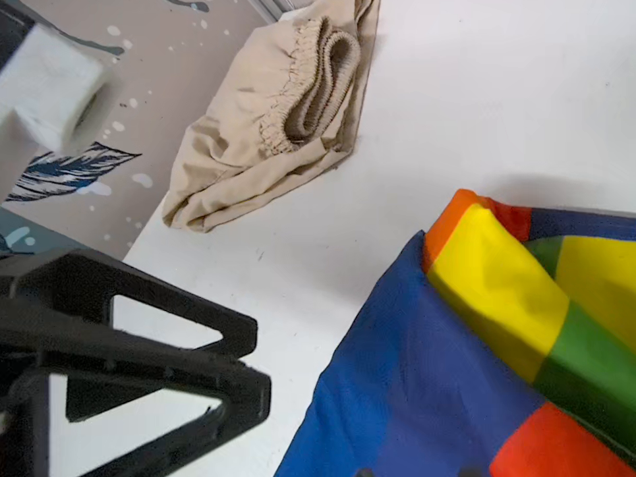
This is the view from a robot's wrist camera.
Tell me the distance between pixel [195, 197] and pixel [153, 188].
Options: 8.7 inches | 6.0 inches
-> 8.7 inches
Tell me the distance between pixel [582, 107] and pixel [619, 377].
Options: 3.7 inches | 1.8 inches | 7.8 inches | 16.2 inches
-> 7.8 inches
Tell me the distance between pixel [362, 205] and pixel [167, 155].
Options: 17.8 inches | 9.3 inches
-> 17.8 inches
Tell me the distance from the camera to pixel [167, 155].
Options: 18.2 inches | 29.5 inches
-> 29.5 inches
Looking at this photo, what's the depth of pixel [619, 377]?
Options: 2.8 inches | 6.2 inches | 4.1 inches | 9.3 inches
-> 6.2 inches
